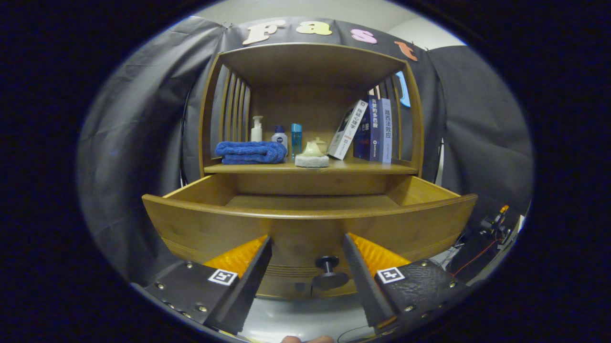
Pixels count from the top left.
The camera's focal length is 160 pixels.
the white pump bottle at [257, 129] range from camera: 22 inches
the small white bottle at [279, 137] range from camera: 22 inches
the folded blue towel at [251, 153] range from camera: 14 inches
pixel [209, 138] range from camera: 12 inches
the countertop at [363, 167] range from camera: 14 inches
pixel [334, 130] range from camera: 25 inches
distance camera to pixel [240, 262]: 3 inches
